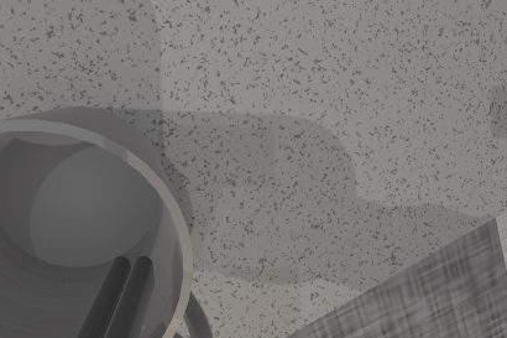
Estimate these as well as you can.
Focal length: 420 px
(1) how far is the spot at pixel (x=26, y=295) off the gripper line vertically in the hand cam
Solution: Down by 0.041 m.
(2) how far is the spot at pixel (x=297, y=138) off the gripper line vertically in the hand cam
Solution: Up by 0.004 m.
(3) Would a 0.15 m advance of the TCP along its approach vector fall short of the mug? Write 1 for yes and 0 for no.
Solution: 0
